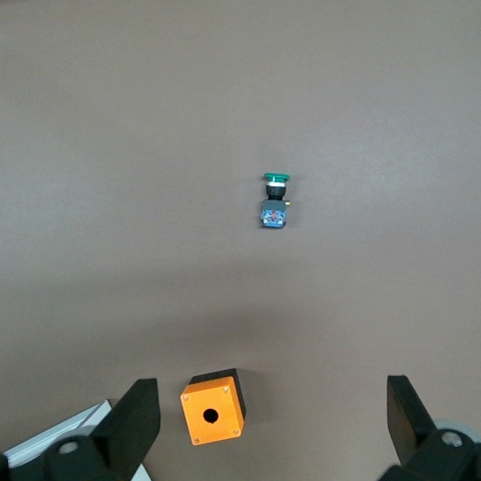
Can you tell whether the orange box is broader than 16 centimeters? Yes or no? no
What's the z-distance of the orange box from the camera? Maybe 54.9 centimeters.
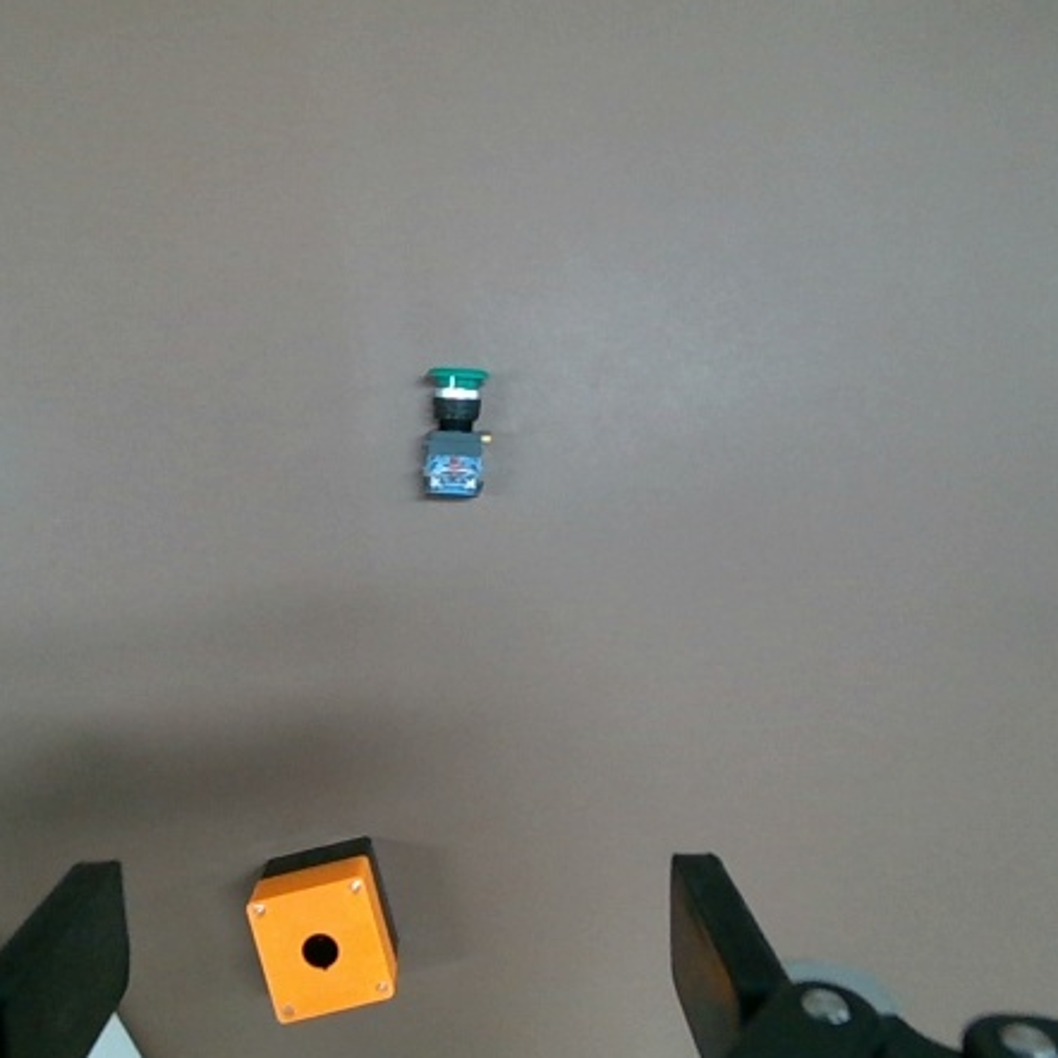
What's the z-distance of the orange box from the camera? Maybe 54.8 centimeters.
